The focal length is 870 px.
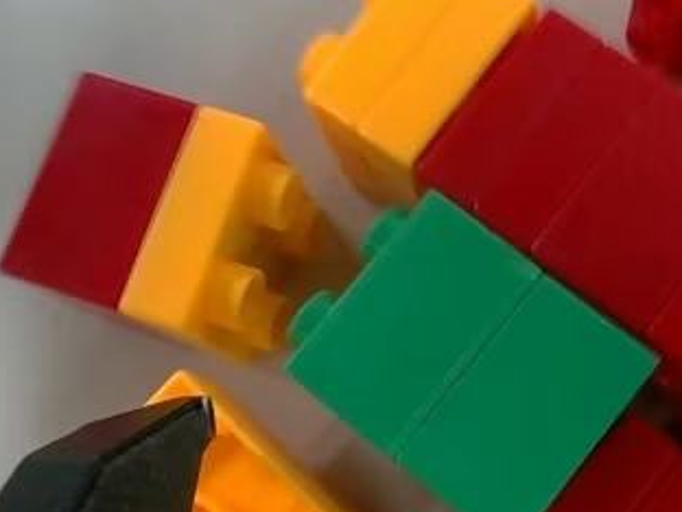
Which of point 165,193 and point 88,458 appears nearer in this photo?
point 88,458

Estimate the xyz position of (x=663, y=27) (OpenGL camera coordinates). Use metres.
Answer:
(0.050, 0.035, -0.132)

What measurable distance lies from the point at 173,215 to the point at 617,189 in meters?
0.058

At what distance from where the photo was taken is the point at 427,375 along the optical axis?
0.347 ft

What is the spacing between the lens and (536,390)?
0.102m

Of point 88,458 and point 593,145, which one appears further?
point 593,145

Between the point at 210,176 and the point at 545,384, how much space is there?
52 mm

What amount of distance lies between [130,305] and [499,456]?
5.2 cm

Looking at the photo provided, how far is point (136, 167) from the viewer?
4.87 inches

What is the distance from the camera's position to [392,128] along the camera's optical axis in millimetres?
118

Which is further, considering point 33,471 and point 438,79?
point 438,79

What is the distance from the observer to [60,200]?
0.411 ft

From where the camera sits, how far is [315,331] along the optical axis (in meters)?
0.111

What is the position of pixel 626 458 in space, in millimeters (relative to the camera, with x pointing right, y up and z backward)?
(37, -26, -106)

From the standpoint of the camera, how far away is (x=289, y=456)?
0.127 meters

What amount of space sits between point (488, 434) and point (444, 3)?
59mm

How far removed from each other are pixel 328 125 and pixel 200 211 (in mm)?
23

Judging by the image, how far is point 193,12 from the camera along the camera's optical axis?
0.528ft

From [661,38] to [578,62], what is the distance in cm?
2.8

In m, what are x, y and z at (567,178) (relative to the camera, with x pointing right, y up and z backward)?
(0.029, 0.010, -0.110)

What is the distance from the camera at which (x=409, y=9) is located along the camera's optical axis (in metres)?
0.122
